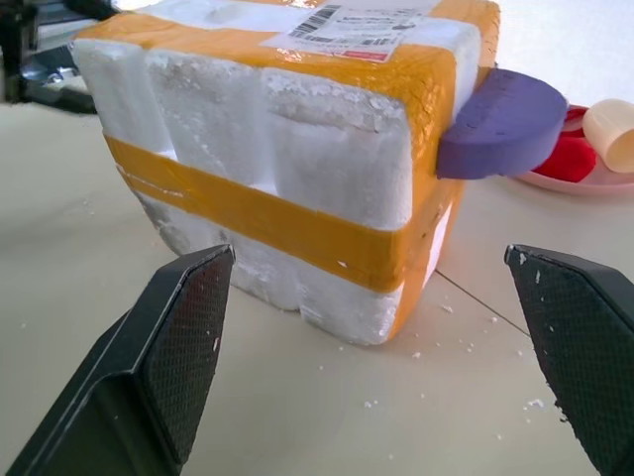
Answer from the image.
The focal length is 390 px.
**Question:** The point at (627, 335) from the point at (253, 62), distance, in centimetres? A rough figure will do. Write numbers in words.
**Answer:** fifteen centimetres

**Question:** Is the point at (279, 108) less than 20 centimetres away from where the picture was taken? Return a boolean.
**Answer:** true

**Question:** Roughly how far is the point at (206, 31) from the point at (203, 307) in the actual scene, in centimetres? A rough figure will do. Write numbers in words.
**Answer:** seventeen centimetres

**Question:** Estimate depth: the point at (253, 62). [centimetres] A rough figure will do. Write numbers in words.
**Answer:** sixteen centimetres

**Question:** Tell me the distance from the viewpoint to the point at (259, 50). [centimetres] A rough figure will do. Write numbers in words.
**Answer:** seventeen centimetres

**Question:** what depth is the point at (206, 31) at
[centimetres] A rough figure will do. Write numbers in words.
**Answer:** twenty centimetres

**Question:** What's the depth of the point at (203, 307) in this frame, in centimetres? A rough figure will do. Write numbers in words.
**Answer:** eight centimetres

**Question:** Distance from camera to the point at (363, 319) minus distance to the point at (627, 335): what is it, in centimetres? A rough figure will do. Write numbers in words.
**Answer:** twenty centimetres

